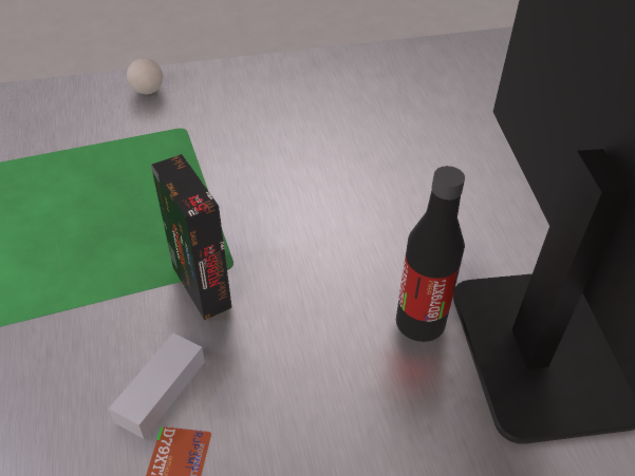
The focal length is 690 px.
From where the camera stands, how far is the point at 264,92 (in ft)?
3.753

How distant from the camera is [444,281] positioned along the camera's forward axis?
725mm

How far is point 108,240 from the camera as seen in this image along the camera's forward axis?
909mm

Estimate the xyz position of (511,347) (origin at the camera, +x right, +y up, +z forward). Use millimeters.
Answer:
(224, -126, 786)

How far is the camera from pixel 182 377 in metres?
0.744

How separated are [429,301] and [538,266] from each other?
12.0cm

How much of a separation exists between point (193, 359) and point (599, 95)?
1.600 ft

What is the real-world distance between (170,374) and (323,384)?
16.6 centimetres

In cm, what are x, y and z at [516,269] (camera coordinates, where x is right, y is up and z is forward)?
(25.6, -4.1, 88.1)

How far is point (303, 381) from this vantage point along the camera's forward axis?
30.11 inches

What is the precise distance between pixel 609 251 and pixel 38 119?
86.2 centimetres

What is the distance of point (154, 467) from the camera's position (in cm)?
69.5

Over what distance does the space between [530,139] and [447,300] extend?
0.670 ft

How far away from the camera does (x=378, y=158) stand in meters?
1.030

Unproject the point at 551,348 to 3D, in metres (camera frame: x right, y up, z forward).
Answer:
(0.253, -0.120, 0.740)

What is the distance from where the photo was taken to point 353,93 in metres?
1.145

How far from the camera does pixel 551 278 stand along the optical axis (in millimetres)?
684
